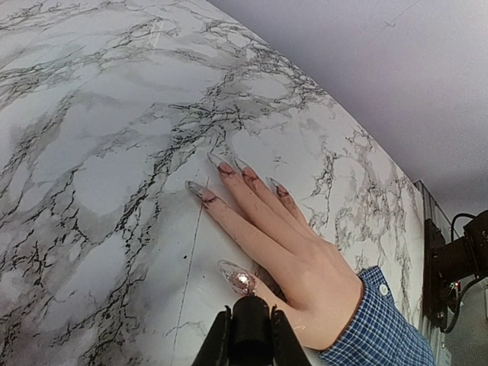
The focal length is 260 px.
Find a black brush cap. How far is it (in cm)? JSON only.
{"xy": [251, 311], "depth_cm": 8.9}
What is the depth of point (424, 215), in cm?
40.3
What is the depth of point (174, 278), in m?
0.15
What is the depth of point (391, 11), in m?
0.33
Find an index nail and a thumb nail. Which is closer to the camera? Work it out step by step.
Index nail: at (197, 188), depth ≈ 18.6 cm
Thumb nail: at (237, 278), depth ≈ 13.9 cm
Compare the depths: 13.9 < 18.6
Answer: thumb nail
